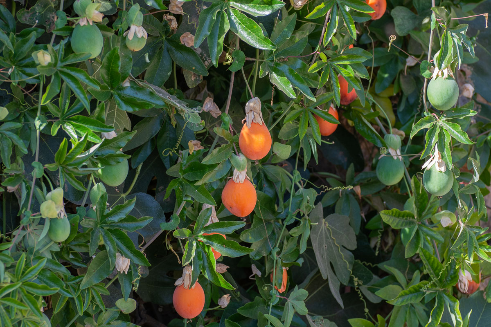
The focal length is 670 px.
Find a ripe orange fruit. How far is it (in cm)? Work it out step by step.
Pixel: (255, 141)
Edges: (254, 122), (255, 160)
Size in the image = √((255 - 254)² + (160 - 122)²) = 38 px
Physical size ≈ 5.3 cm
Depth = focal length · physical size / size in the image = 670 · 5.3 / 38 = 93.4 cm
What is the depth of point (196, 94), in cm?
120.5
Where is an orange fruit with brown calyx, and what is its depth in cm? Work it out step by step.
Pixel: (239, 197)
Edges: (229, 180), (248, 213)
Size in the image = √((248 - 229)² + (213 - 180)²) = 38 px
Physical size ≈ 5.6 cm
Depth = focal length · physical size / size in the image = 670 · 5.6 / 38 = 98.7 cm
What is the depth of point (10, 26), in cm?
94.5
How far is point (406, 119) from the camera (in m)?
1.325
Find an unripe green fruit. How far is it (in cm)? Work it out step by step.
Pixel: (86, 39)
Edges: (73, 29), (100, 50)
Size in the image = √((100 - 73)² + (50 - 29)²) = 34 px
Physical size ≈ 4.4 cm
Depth = focal length · physical size / size in the image = 670 · 4.4 / 34 = 86.7 cm
